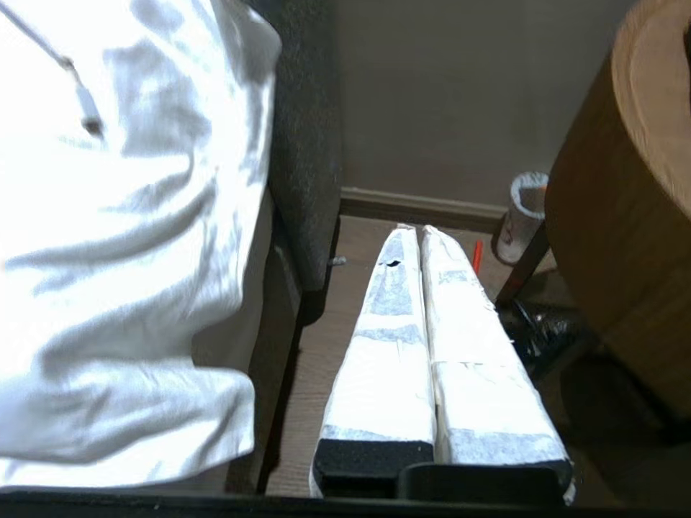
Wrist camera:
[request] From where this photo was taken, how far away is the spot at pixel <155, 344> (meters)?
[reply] 0.284 m
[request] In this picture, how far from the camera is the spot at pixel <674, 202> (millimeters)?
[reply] 275 mm
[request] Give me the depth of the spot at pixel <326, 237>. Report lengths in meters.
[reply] 0.787 m
